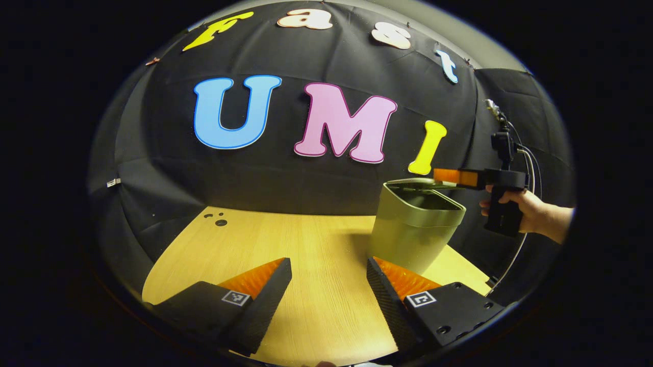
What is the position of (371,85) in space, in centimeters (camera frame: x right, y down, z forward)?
(16.3, -42.4, 46.9)

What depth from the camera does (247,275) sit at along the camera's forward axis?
100 mm

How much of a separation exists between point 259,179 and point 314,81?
447mm

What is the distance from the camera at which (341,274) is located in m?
0.404

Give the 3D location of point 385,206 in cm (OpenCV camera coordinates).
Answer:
(15.1, 5.5, 39.9)

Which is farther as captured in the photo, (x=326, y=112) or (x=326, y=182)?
(x=326, y=182)

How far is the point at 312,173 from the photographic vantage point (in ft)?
1.966

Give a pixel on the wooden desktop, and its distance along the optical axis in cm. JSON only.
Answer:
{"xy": [306, 255], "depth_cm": 47.4}

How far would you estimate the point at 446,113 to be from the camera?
0.539 meters

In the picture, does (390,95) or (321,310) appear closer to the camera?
(321,310)

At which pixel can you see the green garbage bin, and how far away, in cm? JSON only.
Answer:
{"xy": [416, 229], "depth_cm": 30.1}

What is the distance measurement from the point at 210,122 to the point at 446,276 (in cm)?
99.6

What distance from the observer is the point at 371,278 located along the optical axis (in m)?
0.124

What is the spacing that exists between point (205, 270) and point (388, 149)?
0.780 metres

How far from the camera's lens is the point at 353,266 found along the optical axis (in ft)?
1.444

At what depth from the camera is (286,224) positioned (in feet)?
2.082

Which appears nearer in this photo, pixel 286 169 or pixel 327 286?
pixel 327 286

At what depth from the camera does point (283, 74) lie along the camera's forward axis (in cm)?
40.4

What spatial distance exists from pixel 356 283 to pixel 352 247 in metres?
0.174
